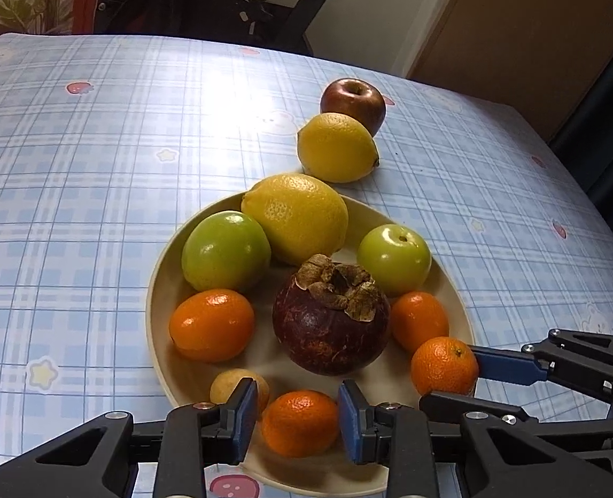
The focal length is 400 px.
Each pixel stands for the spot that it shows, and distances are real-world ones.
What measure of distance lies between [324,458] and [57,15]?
1100 millimetres

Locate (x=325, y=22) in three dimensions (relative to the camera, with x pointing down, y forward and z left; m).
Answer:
(-0.770, 1.192, -0.067)

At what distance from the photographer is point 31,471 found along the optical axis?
54 millimetres

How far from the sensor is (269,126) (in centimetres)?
35.7

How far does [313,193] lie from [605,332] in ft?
1.160

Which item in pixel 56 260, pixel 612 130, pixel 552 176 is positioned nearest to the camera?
pixel 56 260

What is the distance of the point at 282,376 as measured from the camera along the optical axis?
20.5cm

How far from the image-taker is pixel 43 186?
0.792ft

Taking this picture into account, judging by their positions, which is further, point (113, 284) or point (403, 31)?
point (403, 31)

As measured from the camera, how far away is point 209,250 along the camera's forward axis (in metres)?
0.196

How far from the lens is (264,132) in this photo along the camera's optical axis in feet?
1.145

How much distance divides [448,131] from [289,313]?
0.390 metres

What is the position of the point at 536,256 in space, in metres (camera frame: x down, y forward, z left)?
(0.002, 0.367, -0.240)

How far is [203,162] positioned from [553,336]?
27.7cm

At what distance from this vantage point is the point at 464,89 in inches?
26.80

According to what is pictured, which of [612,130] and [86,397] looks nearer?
[86,397]

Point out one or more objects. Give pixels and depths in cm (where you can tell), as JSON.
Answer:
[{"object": "mandarin", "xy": [300, 423], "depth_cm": 15.8}, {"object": "plate", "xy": [165, 274], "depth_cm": 20.0}, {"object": "longan", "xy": [229, 386]}]

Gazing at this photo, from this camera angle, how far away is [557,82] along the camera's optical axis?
604mm
